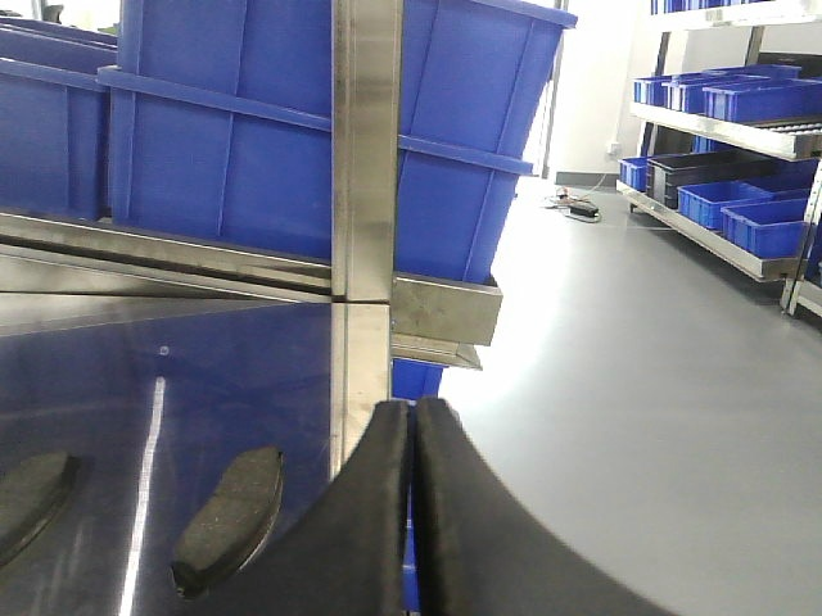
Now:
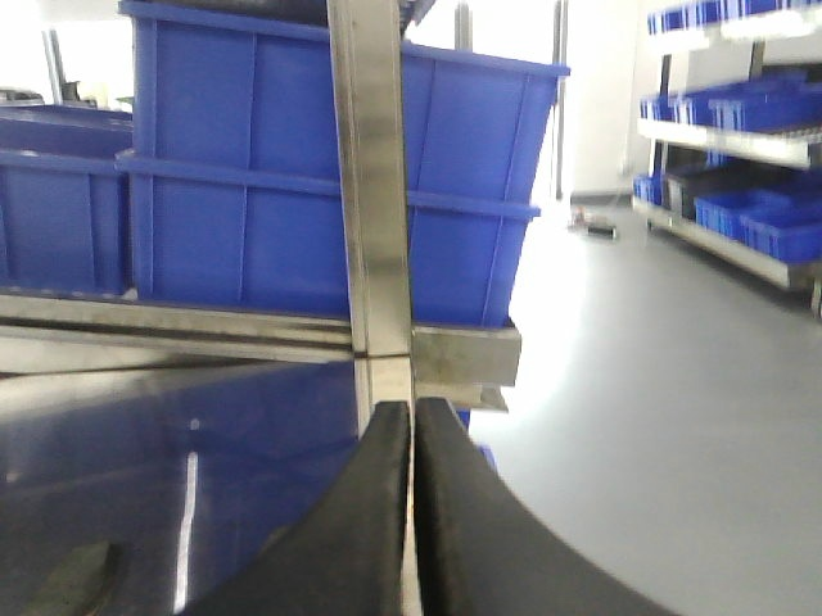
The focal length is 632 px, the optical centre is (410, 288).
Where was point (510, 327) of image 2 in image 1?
[492, 286]
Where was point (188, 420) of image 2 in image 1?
[157, 346]
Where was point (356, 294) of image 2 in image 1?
[339, 236]
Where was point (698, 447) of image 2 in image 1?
[659, 426]
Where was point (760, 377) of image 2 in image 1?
[726, 364]
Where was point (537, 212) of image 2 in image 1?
[529, 167]
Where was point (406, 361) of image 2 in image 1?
[385, 308]
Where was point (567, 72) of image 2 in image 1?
[572, 21]
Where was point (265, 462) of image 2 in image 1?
[235, 391]
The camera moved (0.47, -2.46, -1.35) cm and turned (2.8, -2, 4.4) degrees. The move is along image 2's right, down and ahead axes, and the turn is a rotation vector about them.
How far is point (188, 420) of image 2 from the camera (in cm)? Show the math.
In image 1: (157, 346)
Lens distortion: small
With the camera's turn undone = (157, 346) rotated by (-2.8, 2, -4.4) degrees = (187, 395)
Parallax in y = 395 - 420 = -25 px
Pixels from centre = 395 - 288 = 107 px
Depth = (focal length * move down - pixels from centre * move ahead) / parallax = (632 * (-2.46) - 107 * (-1.35)) / (-25) = (-1554.72 - (-144.45)) / (-25) = -1410.27 / (-25) = 56.4 cm
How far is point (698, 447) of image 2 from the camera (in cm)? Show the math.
In image 1: (659, 426)
Lens distortion: small
With the camera's turn undone = (659, 426) rotated by (-2.8, 2, -4.4) degrees = (699, 440)
Parallax in y = 440 - 447 = -7 px, too small to triangulate
Estimated depth ~ 217.3 cm
